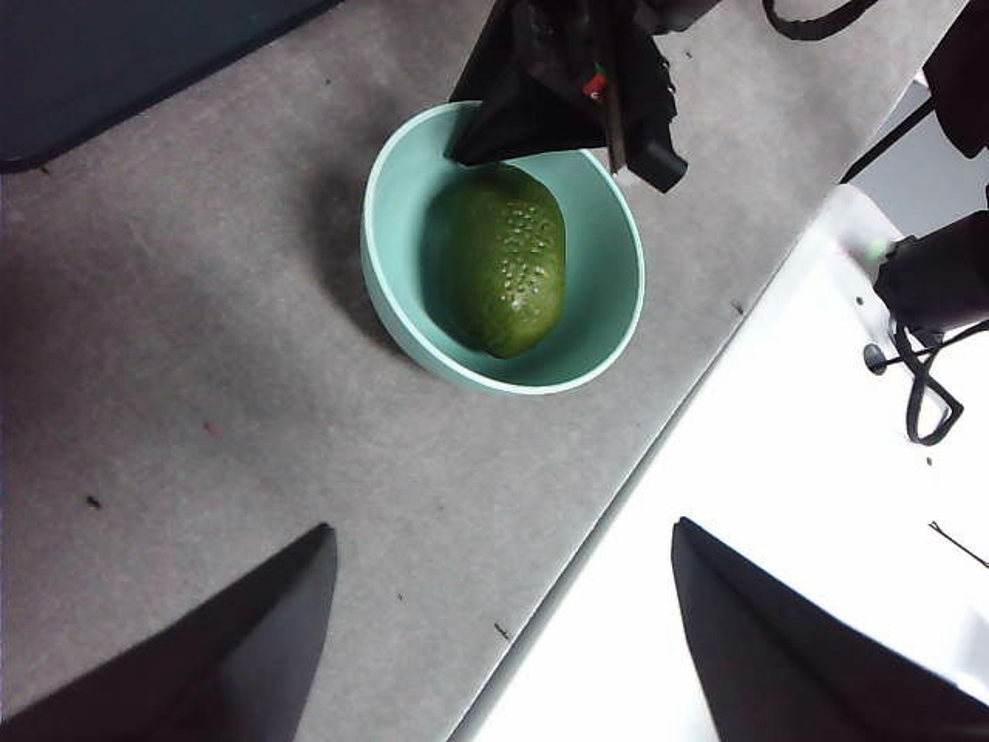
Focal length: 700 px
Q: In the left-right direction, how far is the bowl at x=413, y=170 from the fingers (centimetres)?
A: left by 4.0
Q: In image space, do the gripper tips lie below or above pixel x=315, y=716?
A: above
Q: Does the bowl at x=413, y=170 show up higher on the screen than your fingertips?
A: yes
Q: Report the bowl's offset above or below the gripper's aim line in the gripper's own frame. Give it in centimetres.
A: up by 4.7
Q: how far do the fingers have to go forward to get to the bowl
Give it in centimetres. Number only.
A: 20.3
